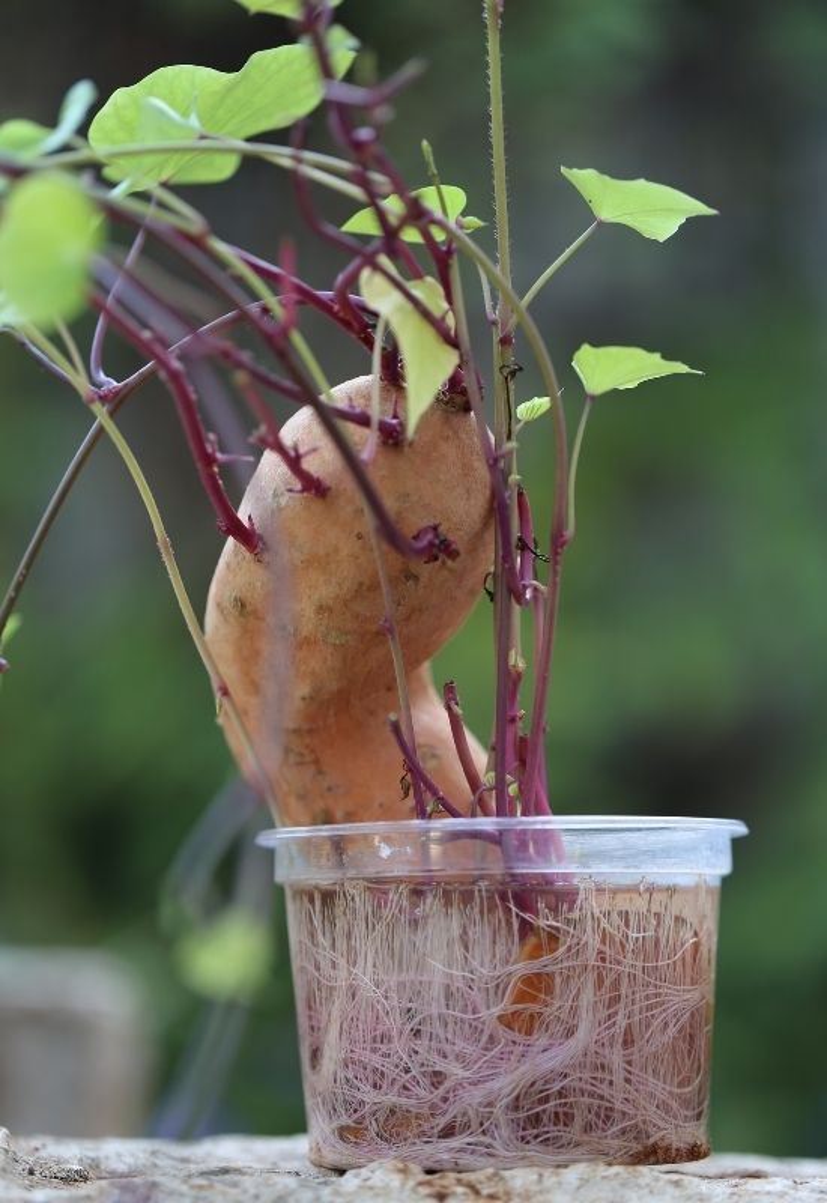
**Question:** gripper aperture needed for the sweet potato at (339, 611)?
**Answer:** ~2.5 in

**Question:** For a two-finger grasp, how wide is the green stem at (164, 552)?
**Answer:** ~0.1 in

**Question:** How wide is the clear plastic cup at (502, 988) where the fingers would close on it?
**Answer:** ~3.9 in

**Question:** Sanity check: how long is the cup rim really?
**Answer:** ~4.6 in

